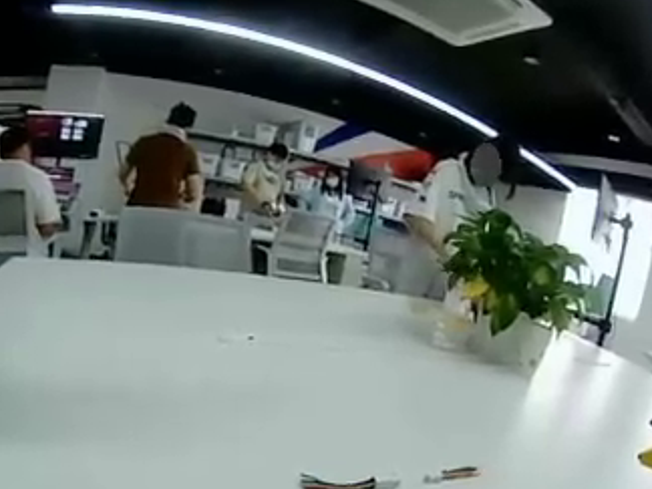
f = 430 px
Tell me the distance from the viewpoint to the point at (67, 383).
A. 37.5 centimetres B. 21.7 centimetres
A
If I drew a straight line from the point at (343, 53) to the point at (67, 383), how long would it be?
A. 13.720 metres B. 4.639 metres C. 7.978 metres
B
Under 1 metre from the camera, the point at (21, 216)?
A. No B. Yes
A
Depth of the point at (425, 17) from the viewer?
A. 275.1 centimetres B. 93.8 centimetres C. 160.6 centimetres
A
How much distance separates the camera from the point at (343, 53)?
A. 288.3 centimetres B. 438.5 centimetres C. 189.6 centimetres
B
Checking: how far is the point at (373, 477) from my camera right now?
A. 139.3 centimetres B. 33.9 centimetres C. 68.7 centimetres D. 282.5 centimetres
B
